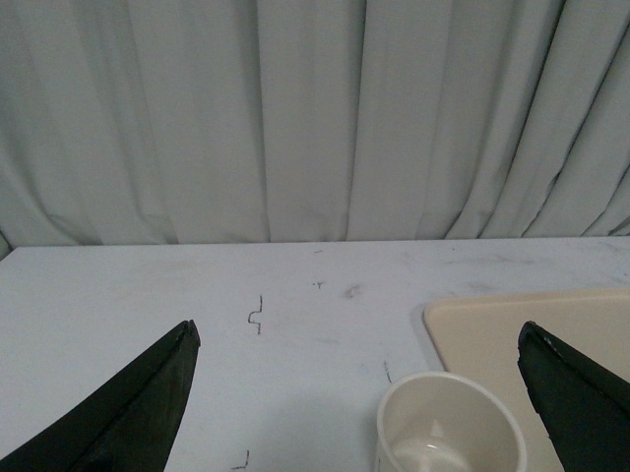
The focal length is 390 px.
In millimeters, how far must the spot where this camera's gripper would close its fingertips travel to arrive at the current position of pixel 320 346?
347

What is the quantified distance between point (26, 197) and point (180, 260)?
22.8cm

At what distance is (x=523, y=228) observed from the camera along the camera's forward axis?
623 mm

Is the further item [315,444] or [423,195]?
[423,195]

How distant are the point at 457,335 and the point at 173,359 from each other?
42.2 cm

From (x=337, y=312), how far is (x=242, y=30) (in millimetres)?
345

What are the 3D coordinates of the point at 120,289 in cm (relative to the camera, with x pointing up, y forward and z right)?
(-6.4, 52.2, -26.0)

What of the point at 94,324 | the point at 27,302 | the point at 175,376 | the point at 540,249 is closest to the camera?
the point at 175,376

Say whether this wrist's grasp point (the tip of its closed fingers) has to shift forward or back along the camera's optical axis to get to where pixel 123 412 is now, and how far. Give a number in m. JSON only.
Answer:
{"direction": "back", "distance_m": 0.034}

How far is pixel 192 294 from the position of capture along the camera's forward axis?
0.513m

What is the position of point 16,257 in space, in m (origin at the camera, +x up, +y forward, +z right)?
(-0.023, 0.593, -0.455)

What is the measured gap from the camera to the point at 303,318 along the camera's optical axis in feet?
1.564

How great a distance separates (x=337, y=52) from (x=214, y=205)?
0.868 feet

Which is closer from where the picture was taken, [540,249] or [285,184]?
[285,184]

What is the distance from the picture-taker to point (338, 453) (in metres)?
0.332

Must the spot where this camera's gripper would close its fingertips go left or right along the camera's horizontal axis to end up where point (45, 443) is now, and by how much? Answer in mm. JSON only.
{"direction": "left", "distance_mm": 51}

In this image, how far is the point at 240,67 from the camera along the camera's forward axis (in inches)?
18.06

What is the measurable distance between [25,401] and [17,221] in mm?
319

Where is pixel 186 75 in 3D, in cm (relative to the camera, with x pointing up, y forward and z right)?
(19.4, 45.3, -14.9)

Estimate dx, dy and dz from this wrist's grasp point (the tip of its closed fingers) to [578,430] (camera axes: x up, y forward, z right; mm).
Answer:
(-18, -21, 46)

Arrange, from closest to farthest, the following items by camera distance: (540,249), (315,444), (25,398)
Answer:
(315,444), (25,398), (540,249)

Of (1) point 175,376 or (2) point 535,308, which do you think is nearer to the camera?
(1) point 175,376

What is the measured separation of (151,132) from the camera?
0.497 m

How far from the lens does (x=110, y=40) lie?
1.443 feet

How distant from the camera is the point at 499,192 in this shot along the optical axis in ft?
1.903

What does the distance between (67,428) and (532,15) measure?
54.8 cm

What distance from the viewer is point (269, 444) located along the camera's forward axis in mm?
338
